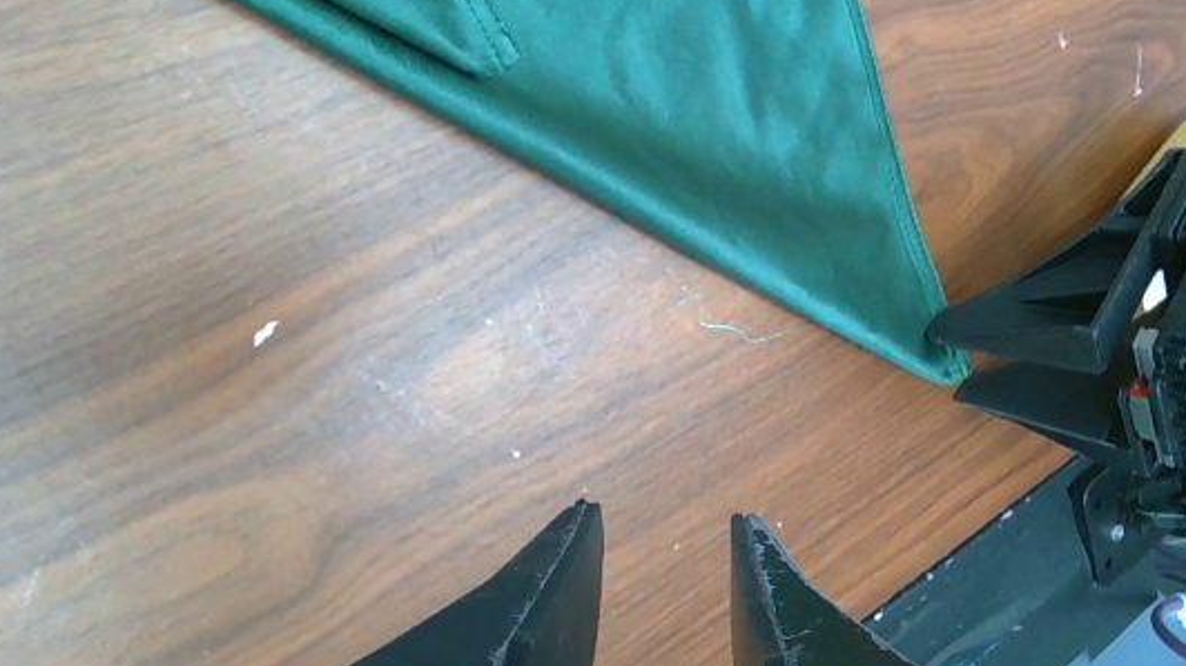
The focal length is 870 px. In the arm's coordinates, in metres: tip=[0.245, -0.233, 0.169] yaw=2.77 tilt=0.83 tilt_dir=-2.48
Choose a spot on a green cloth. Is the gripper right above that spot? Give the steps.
Green cloth: pixel (636, 14)
Going straight down, the gripper lands at: (443, 389)
Offset right in the picture ≈ 0.067 m
Offset up in the picture ≈ 0.125 m
Picture right, in the arm's axes = (cos(yaw), sin(yaw)) = (cos(2.77), sin(2.77)) = (-0.932, 0.363)
Picture up, in the arm's axes = (-sin(yaw), cos(yaw)) = (-0.363, -0.932)
Move = offset right * picture right + offset up * picture up = 0.067 * (-0.932, 0.363) + 0.125 * (-0.363, -0.932) = (-0.108, -0.092) m
New position = tip + move = (0.245, -0.233) + (-0.108, -0.092) = (0.137, -0.325) m
Length of the move = sqrt((-0.108)^2 + (-0.092)^2) = 0.142 m
Lined up (within 0.02 m)? 0.142 >= 0.02, so no
